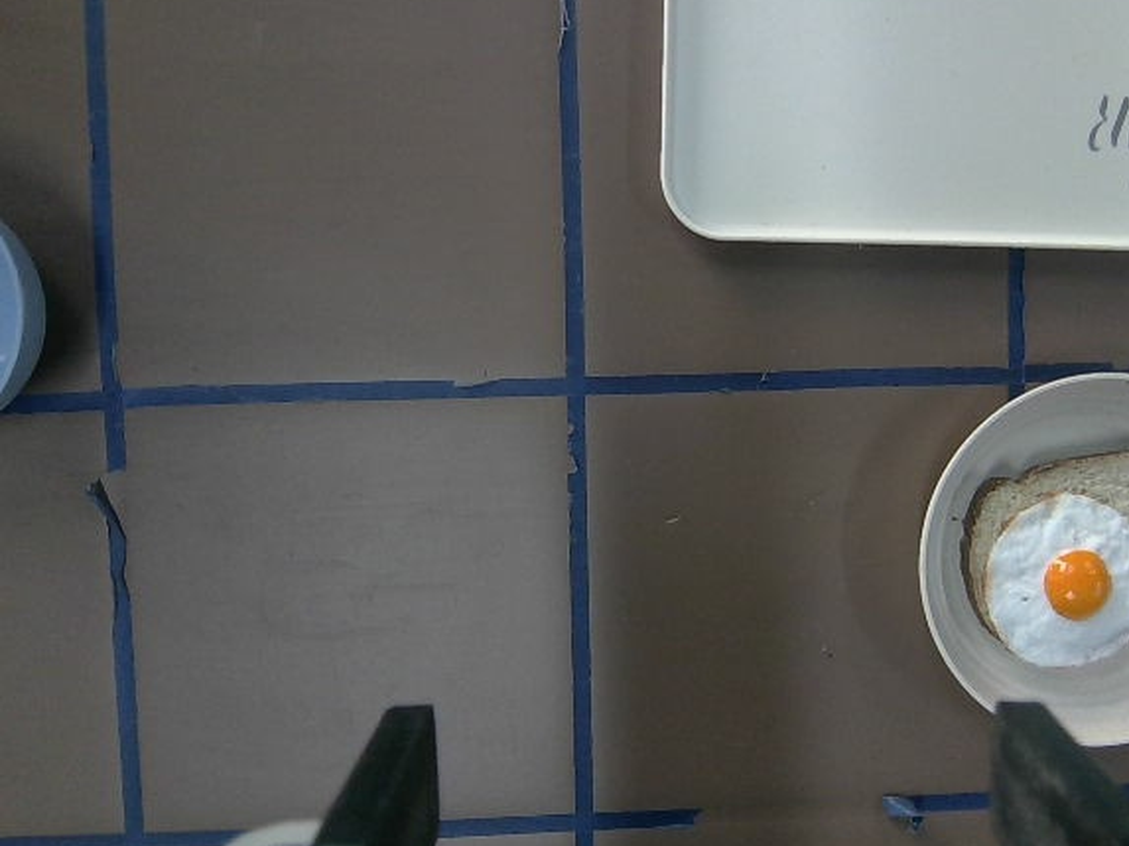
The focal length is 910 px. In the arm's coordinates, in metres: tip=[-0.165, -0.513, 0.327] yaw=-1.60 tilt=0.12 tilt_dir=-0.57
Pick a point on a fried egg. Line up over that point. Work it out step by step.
Fried egg: pixel (1070, 572)
Going straight down, the gripper lands at: (626, 503)
Gap right in the image ≈ 0.226 m
Gap up in the image ≈ -0.039 m
Image right, in the arm's axes = (cos(yaw), sin(yaw)) = (cos(-1.60), sin(-1.60)) = (-0.029, -1.000)
Image up, in the arm's axes = (-sin(yaw), cos(yaw)) = (1.000, -0.029)
Move = gap right × image right + gap up × image up = 0.226 × (-0.029, -1.000) + (-0.039) × (1.000, -0.029) = (-0.046, -0.225) m
Goal = tip + move = (-0.165, -0.513) + (-0.046, -0.225) = (-0.211, -0.738) m
Distance to move = √((-0.046)² + (-0.225)²) = 0.230 m
Lined up before the move (within 0.02 m)? 0.230 ≥ 0.02, so no
